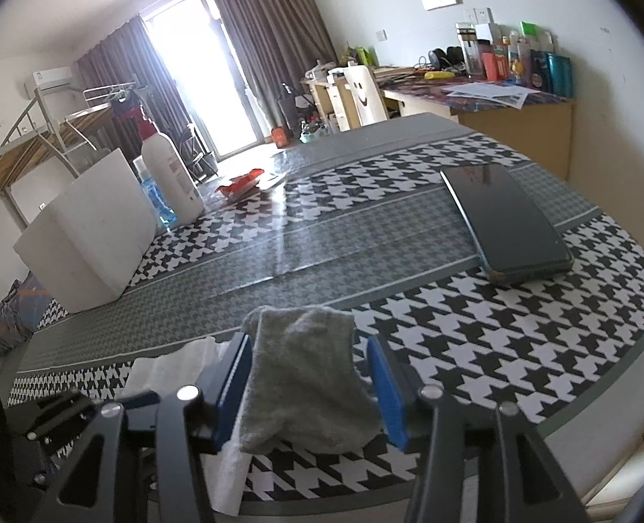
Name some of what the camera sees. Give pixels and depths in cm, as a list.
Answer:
- white bottle (171, 173): 32.9 cm
- dark phone (506, 219): 18.1 cm
- red packet (243, 183): 36.9 cm
- grey fluffy cloth (303, 376): 11.7 cm
- white foam block (82, 232): 23.8 cm
- white cloth (172, 367): 17.6 cm

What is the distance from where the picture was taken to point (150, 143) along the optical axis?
0.301m

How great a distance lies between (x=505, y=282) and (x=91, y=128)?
148.65 inches

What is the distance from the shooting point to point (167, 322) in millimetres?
226

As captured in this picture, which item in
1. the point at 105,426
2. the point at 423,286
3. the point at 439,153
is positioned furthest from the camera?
the point at 439,153

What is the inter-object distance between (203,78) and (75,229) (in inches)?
149.60

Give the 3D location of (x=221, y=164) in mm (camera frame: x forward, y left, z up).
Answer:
(3439, 1365, 1334)

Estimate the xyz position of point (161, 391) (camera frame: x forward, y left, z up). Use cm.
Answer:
(16.2, 11.7, -9.6)

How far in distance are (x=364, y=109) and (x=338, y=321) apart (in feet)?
3.819

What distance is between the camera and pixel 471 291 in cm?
16.3

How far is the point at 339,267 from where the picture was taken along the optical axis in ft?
0.703

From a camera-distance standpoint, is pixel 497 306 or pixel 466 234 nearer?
pixel 497 306

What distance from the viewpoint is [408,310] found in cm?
16.8

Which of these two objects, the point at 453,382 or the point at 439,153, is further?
the point at 439,153

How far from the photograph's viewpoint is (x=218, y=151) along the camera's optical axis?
11.524 feet

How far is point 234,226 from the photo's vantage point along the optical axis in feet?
1.050

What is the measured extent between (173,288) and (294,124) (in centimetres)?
315.8

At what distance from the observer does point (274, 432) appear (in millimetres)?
109
